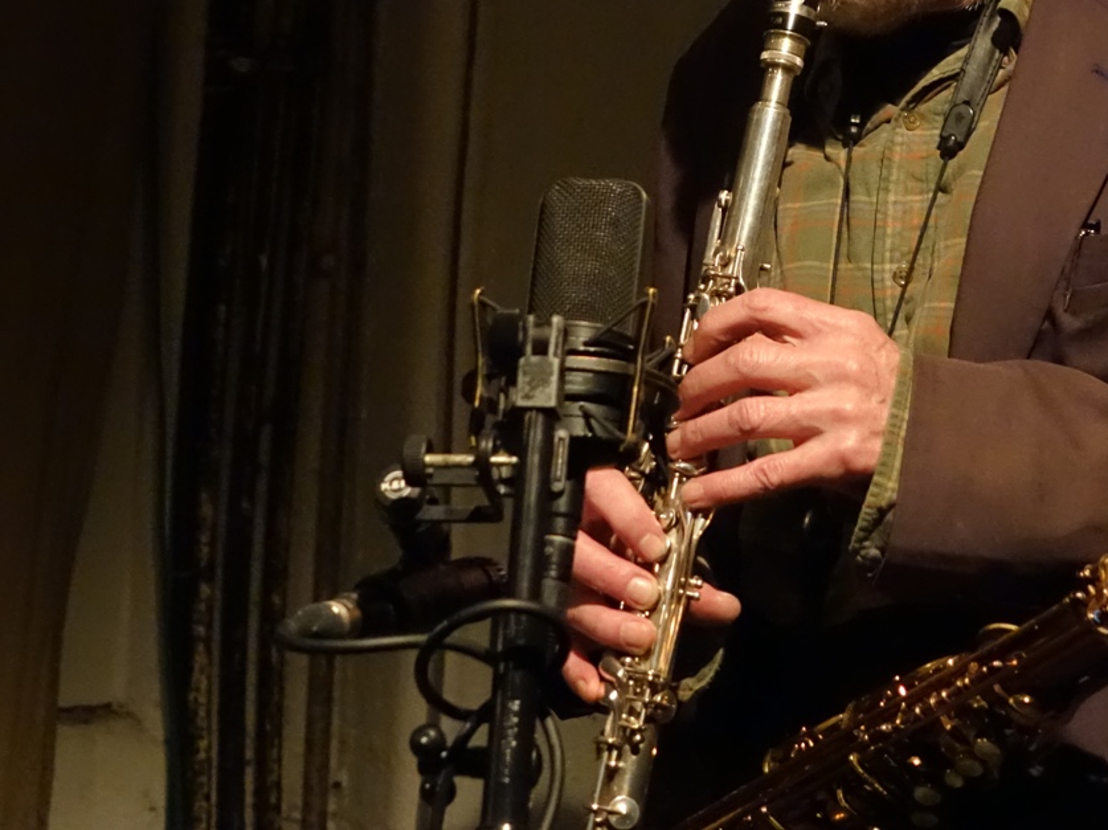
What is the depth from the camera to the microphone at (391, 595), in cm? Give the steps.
Edge pixels: (282, 622), (505, 586)
True size across the line of sight ≈ 9.7 cm
Size in pixels = √((505 − 282)² + (622 − 586)²) = 226 px
Focal length ≈ 4940 px
Distance = focal length × true size ÷ size in pixels = 4940 × 9.7 ÷ 226 = 212.0 cm
